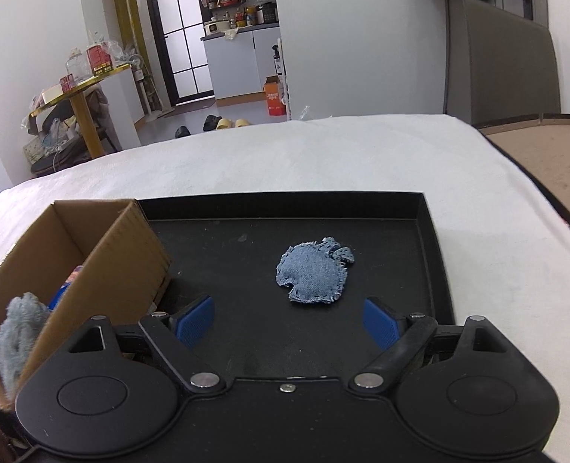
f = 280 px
Who's closer to the camera, pixel (260,196) or pixel (336,104)?
A) pixel (336,104)
B) pixel (260,196)

B

Which one is more in the foreground, pixel (417,94) or pixel (282,364)?
A) pixel (417,94)
B) pixel (282,364)

B

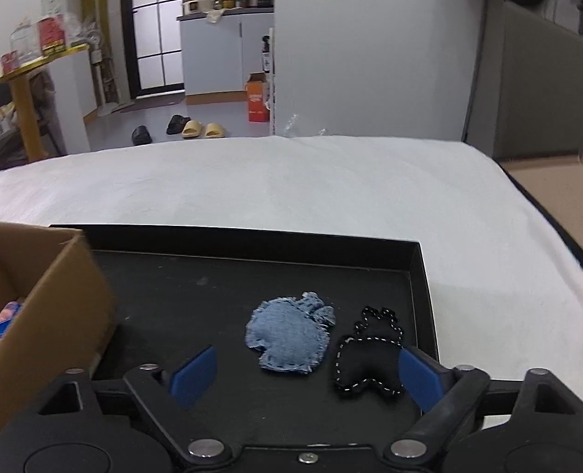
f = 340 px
Who's closer to the camera, pixel (452,172) or pixel (474,2)?
A) pixel (474,2)
B) pixel (452,172)

B

Which one is more in the foreground, pixel (541,186) or pixel (88,470)?
A) pixel (88,470)
B) pixel (541,186)

A

